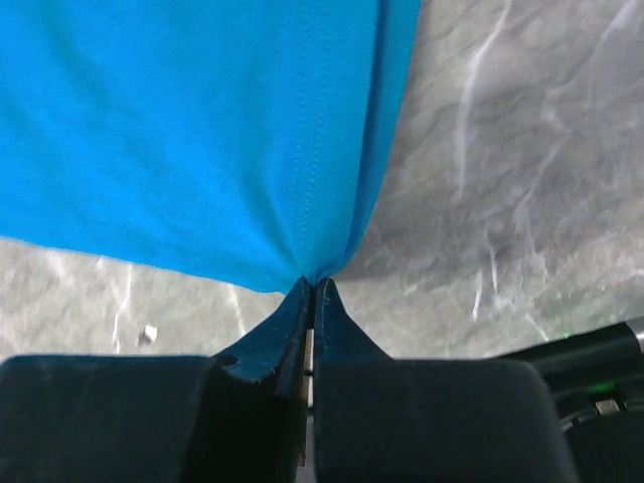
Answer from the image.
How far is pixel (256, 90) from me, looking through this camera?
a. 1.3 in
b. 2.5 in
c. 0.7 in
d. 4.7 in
d. 4.7 in
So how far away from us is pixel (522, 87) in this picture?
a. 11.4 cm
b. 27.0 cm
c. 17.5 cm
a. 11.4 cm
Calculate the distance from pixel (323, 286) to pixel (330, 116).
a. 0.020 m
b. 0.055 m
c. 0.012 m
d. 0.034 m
b. 0.055 m
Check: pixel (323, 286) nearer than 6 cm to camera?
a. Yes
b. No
b. No
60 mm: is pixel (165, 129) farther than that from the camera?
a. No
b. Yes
b. Yes
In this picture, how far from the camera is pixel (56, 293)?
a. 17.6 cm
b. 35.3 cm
a. 17.6 cm
